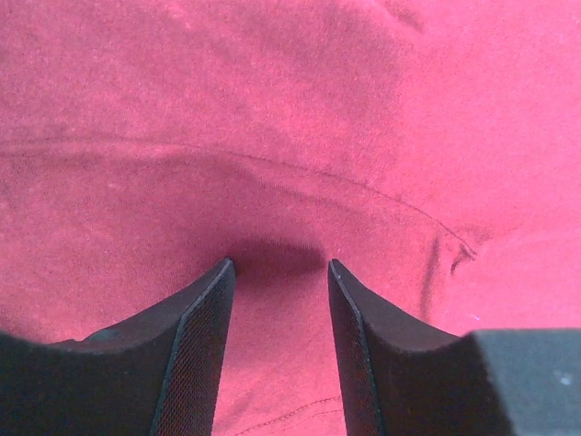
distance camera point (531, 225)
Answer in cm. Roughly 18.0 cm from the viewpoint.
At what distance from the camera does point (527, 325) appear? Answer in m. About 0.200 m.
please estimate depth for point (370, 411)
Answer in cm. Looks like 8.7 cm.
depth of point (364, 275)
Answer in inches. Roughly 6.7 in from the viewpoint.
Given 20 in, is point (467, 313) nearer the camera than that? Yes.
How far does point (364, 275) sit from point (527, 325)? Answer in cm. I'd say 10.9 cm.
